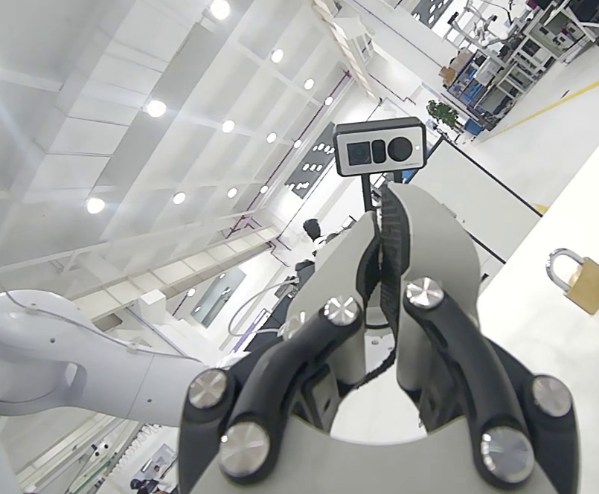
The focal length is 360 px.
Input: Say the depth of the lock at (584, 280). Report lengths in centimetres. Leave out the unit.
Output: 29.5
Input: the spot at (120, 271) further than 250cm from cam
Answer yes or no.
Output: yes
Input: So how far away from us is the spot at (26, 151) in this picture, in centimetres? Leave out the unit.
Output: 353.8
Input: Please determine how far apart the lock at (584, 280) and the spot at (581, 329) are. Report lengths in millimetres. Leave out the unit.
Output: 46
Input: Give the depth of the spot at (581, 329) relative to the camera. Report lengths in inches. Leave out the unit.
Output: 11.7
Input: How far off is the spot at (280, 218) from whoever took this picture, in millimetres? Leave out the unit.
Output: 6797
